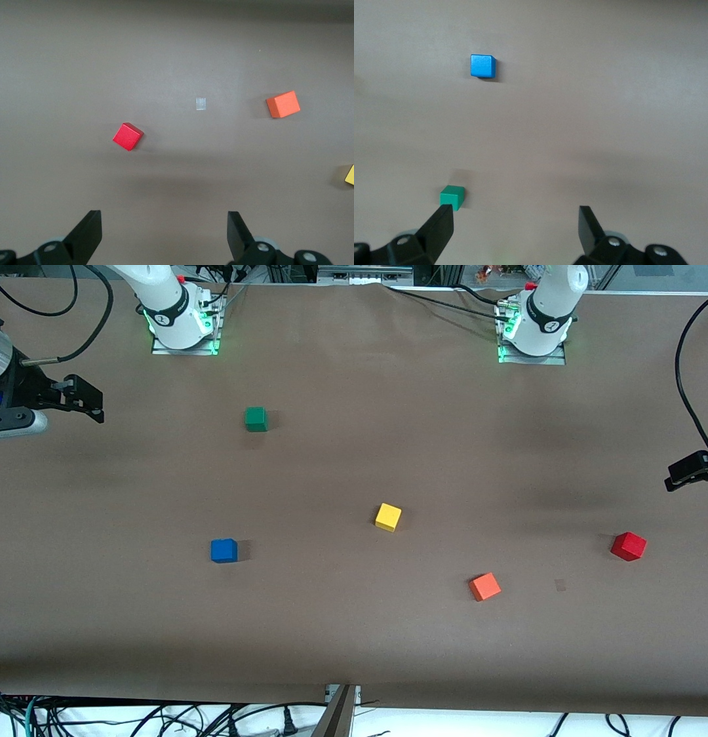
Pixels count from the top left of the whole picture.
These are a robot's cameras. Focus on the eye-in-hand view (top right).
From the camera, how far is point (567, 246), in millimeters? 649mm
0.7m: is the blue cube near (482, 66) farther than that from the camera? no
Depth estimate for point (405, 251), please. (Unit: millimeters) 98mm
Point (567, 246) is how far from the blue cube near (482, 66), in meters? 0.57m
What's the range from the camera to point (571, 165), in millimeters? 596mm
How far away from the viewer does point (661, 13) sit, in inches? 20in
